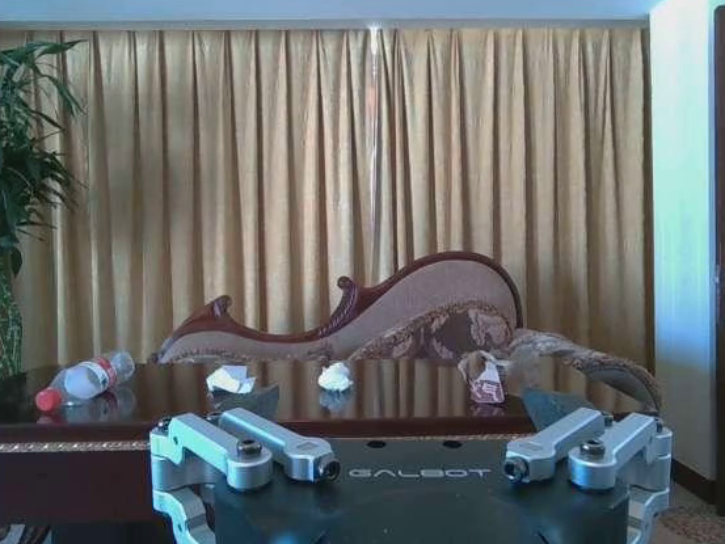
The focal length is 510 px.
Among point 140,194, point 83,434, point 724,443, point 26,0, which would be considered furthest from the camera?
point 140,194

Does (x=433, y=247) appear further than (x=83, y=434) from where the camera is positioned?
Yes

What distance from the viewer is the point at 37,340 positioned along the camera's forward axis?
2.87 metres

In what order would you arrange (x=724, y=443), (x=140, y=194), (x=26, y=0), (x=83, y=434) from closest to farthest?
(x=83, y=434) < (x=724, y=443) < (x=26, y=0) < (x=140, y=194)

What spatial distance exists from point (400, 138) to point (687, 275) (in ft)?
5.29

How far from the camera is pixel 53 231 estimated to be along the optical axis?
9.443ft

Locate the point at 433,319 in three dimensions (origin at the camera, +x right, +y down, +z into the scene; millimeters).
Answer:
(293, 194, 2102)

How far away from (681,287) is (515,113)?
4.260 ft

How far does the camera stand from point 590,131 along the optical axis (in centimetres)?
293.2

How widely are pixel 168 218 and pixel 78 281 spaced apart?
2.012 feet

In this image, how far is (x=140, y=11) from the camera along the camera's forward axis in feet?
8.30

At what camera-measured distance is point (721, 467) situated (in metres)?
1.99

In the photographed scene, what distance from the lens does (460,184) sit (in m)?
2.93

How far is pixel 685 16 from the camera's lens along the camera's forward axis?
221.9cm

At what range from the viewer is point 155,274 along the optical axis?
290.9 centimetres

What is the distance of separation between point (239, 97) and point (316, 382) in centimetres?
234.8

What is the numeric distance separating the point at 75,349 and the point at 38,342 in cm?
20.3

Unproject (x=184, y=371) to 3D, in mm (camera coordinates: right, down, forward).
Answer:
(-369, 207, 1070)

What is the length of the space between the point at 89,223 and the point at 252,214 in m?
0.91

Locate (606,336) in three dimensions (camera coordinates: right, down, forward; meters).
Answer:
(1.421, 0.374, 2.929)

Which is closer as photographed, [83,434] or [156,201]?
[83,434]

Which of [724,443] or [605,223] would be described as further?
[605,223]

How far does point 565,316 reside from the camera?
2.92 meters
